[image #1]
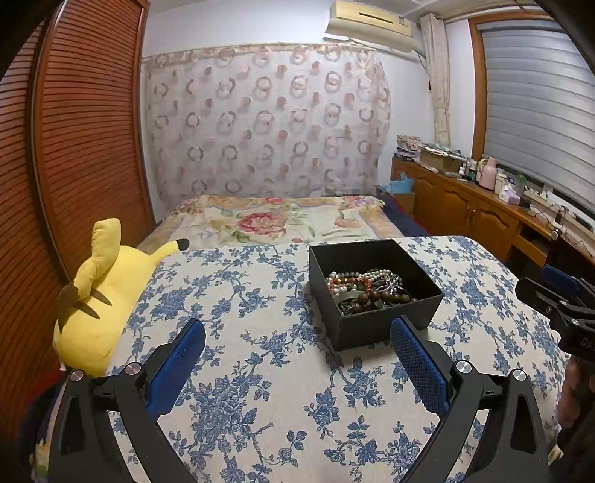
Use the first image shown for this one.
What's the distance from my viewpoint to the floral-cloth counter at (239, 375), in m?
Approximately 0.20 meters
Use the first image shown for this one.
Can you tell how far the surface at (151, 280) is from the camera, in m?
Approximately 0.32 meters
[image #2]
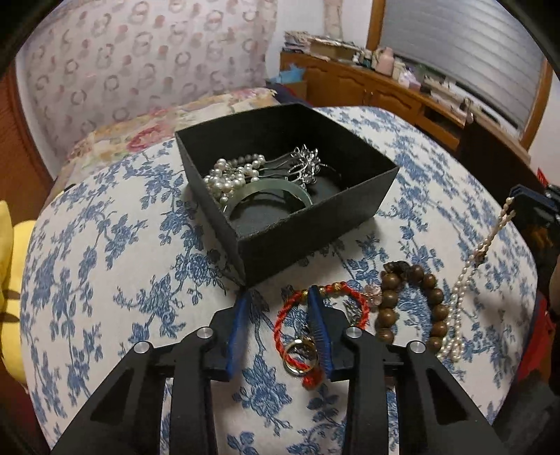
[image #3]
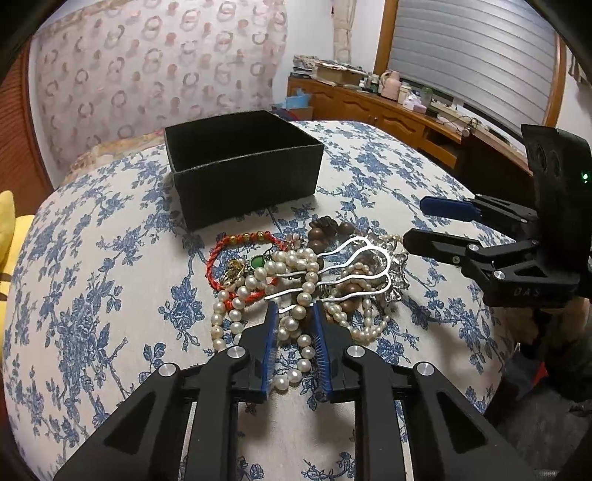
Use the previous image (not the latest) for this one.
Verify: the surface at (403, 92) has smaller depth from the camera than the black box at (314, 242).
No
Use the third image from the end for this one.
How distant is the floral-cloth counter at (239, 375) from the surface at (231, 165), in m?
Approximately 2.03 meters
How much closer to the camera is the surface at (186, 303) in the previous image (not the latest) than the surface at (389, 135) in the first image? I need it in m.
1.92 meters
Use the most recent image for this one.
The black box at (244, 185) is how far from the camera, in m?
Approximately 0.17 meters
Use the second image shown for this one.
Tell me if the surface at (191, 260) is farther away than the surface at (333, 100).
No
